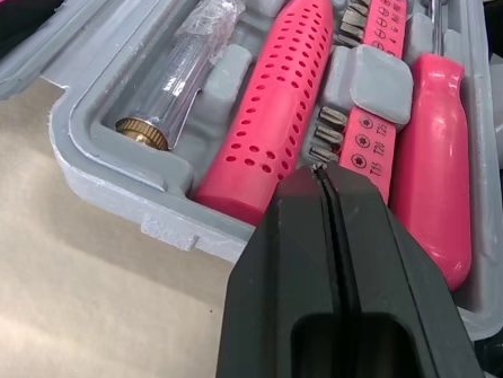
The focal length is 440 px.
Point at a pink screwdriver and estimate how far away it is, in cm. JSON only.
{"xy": [258, 152], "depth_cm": 10.7}
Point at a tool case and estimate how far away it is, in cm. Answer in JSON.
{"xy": [96, 49], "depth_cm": 10.5}
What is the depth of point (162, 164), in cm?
9.6
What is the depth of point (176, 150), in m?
0.11
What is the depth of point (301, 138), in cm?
11.9
